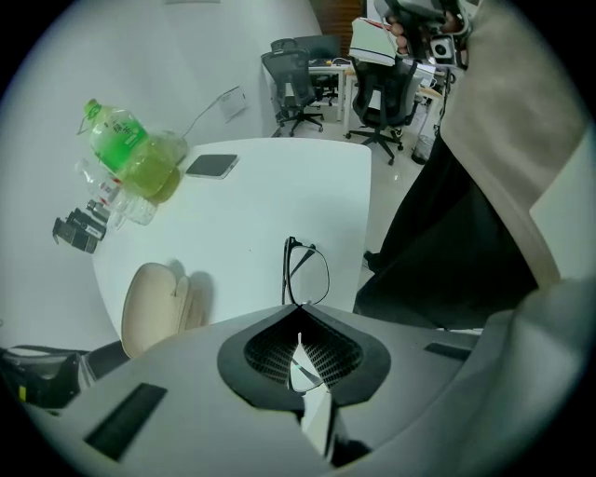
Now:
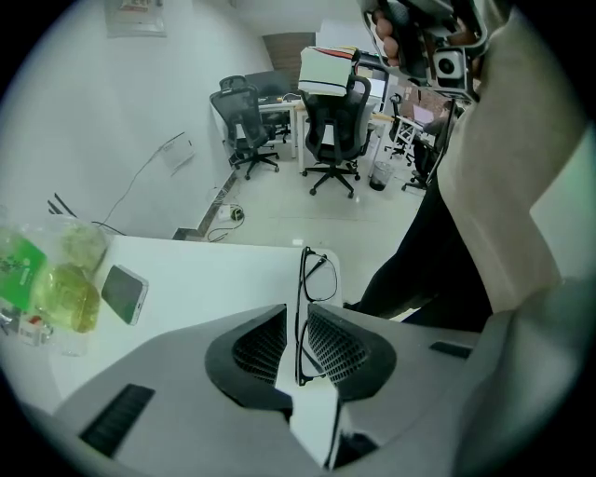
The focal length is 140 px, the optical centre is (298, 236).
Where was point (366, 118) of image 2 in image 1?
[413, 90]
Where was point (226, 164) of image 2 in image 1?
[273, 120]
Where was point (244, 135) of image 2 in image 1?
[293, 93]
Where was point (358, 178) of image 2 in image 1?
[401, 148]
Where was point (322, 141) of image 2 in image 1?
[369, 104]
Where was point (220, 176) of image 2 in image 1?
[266, 130]
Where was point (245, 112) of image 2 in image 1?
[294, 72]
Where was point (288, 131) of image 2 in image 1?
[334, 95]
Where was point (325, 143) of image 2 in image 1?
[371, 107]
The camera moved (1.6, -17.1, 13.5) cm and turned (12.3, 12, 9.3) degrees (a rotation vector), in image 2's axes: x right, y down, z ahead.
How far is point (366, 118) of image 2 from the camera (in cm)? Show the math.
In image 1: (413, 90)
Lens distortion: too large to triangulate
Depth ~ 84.6 cm
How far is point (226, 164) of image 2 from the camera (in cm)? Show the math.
In image 1: (273, 120)
Lens distortion: too large to triangulate
Depth ~ 145.2 cm
